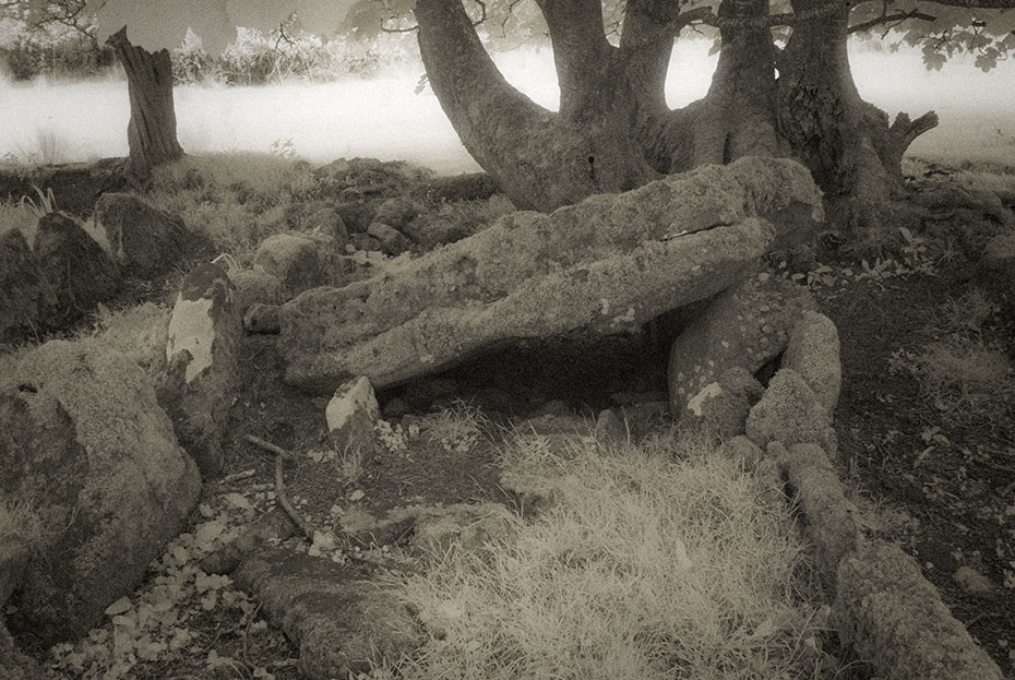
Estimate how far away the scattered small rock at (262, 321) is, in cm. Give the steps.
Endpoints: (243, 318), (279, 318)
Actual span ≈ 21.6 cm
Span in pixels = 279 - 243 = 36 px
Focal length ≈ 710 px
Depth = focal length · actual span / span in pixels = 710 · 21.6 / 36 = 426.0 cm
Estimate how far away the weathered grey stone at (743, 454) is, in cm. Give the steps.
Endpoints: (727, 439), (759, 464)
Actual span ≈ 19.0 cm
Span in pixels = √((759 - 727)² + (464 - 439)²) = 41 px
Depth = focal length · actual span / span in pixels = 710 · 19.0 / 41 = 329.0 cm
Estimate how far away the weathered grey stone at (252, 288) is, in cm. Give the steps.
Endpoints: (234, 295), (280, 284)
Actual span ≈ 29.6 cm
Span in pixels = √((280 - 234)² + (295 - 284)²) = 47 px
Depth = focal length · actual span / span in pixels = 710 · 29.6 / 47 = 447.1 cm
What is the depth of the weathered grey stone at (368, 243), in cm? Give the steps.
Endpoints: (350, 241), (380, 243)
Actual span ≈ 25.7 cm
Span in pixels = √((380 - 350)² + (243 - 241)²) = 30 px
Depth = focal length · actual span / span in pixels = 710 · 25.7 / 30 = 608.2 cm
